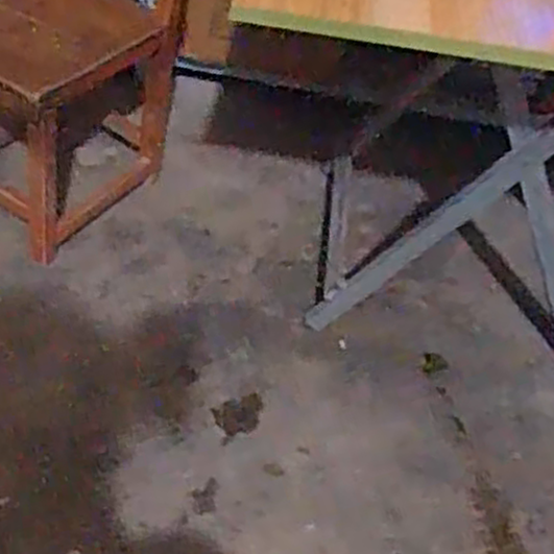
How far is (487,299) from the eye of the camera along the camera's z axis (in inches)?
49.84

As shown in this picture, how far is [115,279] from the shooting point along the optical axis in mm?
1175

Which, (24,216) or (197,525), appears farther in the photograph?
(24,216)

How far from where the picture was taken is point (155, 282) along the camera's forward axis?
3.901ft

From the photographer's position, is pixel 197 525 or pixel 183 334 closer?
pixel 197 525

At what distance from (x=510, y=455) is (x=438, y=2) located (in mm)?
644

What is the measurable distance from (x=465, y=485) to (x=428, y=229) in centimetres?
31.6

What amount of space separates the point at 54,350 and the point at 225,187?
47.3 centimetres

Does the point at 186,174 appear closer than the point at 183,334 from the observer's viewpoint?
No

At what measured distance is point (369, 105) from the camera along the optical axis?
1.490 m

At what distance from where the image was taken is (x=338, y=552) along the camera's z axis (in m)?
0.935

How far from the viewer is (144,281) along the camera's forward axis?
3.892ft

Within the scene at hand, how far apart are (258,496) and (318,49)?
82.8 centimetres

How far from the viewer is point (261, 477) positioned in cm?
99.2

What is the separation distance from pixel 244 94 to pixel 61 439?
800mm

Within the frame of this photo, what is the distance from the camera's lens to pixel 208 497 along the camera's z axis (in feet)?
3.144

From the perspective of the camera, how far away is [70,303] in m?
1.117

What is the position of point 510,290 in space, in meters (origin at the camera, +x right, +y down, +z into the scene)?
(0.341, 0.019, 1.275)

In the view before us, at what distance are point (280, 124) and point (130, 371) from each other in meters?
0.664

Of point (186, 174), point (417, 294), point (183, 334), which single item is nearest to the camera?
point (183, 334)

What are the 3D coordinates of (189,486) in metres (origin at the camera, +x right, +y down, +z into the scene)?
(-0.109, 0.252, 0.963)

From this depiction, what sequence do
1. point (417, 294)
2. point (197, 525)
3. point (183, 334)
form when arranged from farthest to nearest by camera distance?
1. point (417, 294)
2. point (183, 334)
3. point (197, 525)

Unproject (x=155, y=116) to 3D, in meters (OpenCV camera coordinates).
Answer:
(-0.205, -0.269, 1.311)
